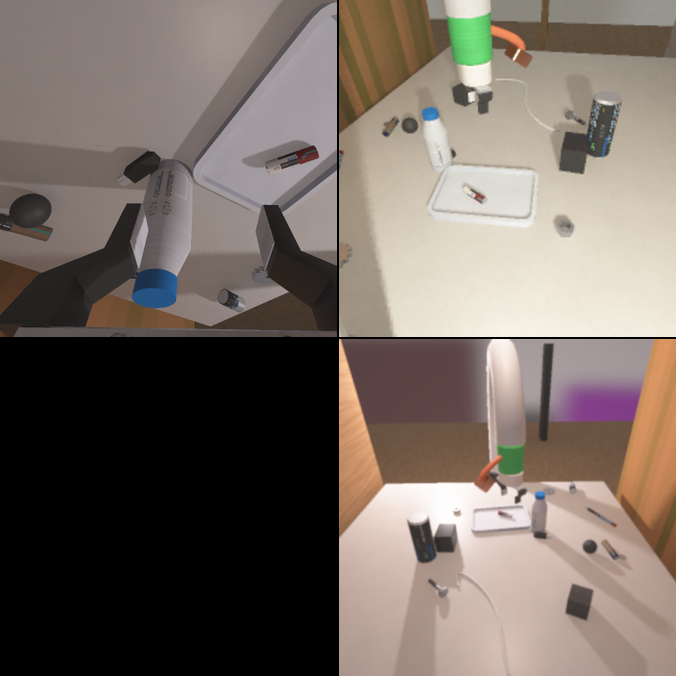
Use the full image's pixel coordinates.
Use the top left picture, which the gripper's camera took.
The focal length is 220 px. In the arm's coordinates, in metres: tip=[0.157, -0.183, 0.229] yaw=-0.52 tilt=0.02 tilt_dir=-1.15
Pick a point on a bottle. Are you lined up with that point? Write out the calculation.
Bottle: at (165, 234)
Going straight down, the gripper lands at: (199, 104)
Error right in the picture ≈ -0.026 m
Error up in the picture ≈ -0.063 m
Picture right, in the arm's axes = (cos(yaw), sin(yaw)) = (cos(-0.52), sin(-0.52)) = (0.868, -0.497)
Picture up, in the arm's axes = (-sin(yaw), cos(yaw)) = (0.497, 0.868)
Move = error right × picture right + error up × picture up = -0.026 × (0.868, -0.497) + (-0.063) × (0.497, 0.868) = (-0.054, -0.042) m
Goal = tip + move = (0.157, -0.183) + (-0.054, -0.042) = (0.103, -0.225) m
Distance to move = √((-0.054)² + (-0.042)²) = 0.068 m
Lined up (within 0.02 m)? 0.068 ≥ 0.02, so no
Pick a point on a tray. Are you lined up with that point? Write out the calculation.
Tray: at (311, 107)
Going straight down, the gripper lands at: (199, 104)
Error right in the picture ≈ 0.102 m
Error up in the picture ≈ -0.001 m
Picture right, in the arm's axes = (cos(yaw), sin(yaw)) = (cos(-0.52), sin(-0.52)) = (0.868, -0.497)
Picture up, in the arm's axes = (-sin(yaw), cos(yaw)) = (0.497, 0.868)
Move = error right × picture right + error up × picture up = 0.102 × (0.868, -0.497) + (-0.001) × (0.497, 0.868) = (0.088, -0.052) m
Goal = tip + move = (0.157, -0.183) + (0.088, -0.052) = (0.245, -0.235) m
Distance to move = √(0.088² + (-0.052)²) = 0.102 m
Lined up (within 0.02 m)? 0.102 ≥ 0.02, so no
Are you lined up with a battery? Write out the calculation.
Battery: at (292, 159)
Going straight down, the gripper lands at: (199, 104)
Error right in the picture ≈ 0.092 m
Error up in the picture ≈ -0.051 m
Picture right, in the arm's axes = (cos(yaw), sin(yaw)) = (cos(-0.52), sin(-0.52)) = (0.868, -0.497)
Picture up, in the arm's axes = (-sin(yaw), cos(yaw)) = (0.497, 0.868)
Move = error right × picture right + error up × picture up = 0.092 × (0.868, -0.497) + (-0.051) × (0.497, 0.868) = (0.055, -0.090) m
Goal = tip + move = (0.157, -0.183) + (0.055, -0.090) = (0.212, -0.273) m
Distance to move = √(0.055² + (-0.090)²) = 0.105 m
Lined up (within 0.02 m)? 0.105 ≥ 0.02, so no
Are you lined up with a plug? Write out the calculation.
Plug: at (139, 168)
Going straight down, the gripper lands at: (199, 104)
Error right in the picture ≈ -0.062 m
Error up in the picture ≈ -0.063 m
Picture right, in the arm's axes = (cos(yaw), sin(yaw)) = (cos(-0.52), sin(-0.52)) = (0.868, -0.497)
Picture up, in the arm's axes = (-sin(yaw), cos(yaw)) = (0.497, 0.868)
Move = error right × picture right + error up × picture up = -0.062 × (0.868, -0.497) + (-0.063) × (0.497, 0.868) = (-0.085, -0.024) m
Goal = tip + move = (0.157, -0.183) + (-0.085, -0.024) = (0.072, -0.207) m
Distance to move = √((-0.085)² + (-0.024)²) = 0.088 m
Lined up (within 0.02 m)? 0.088 ≥ 0.02, so no
